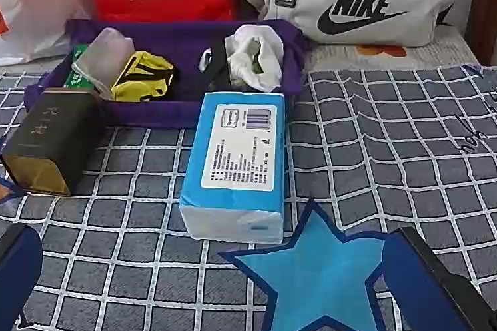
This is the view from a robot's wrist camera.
If the robot picked up the purple fabric tray located at (x=180, y=41) and set it down at the blue star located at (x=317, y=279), would the object move farther from the camera or closer to the camera?
Options: farther | closer
closer
Is the blue tissue pack too wide for a 7 inches grip?
Options: No | Yes
No
Which way does the purple fabric tray located at (x=180, y=41) have to go in the picture to reach the blue star? Up or down?
Options: down | up
down
To get to the blue star, must the purple fabric tray located at (x=180, y=41) move right or left in the picture?
Options: right | left
right
depth check: moving the purple fabric tray located at (x=180, y=41) to the blue tissue pack, does it go closer to the camera or farther from it?
Options: closer | farther
closer
In the image, is the blue star down or up with respect to the blue tissue pack?
Options: down | up
down
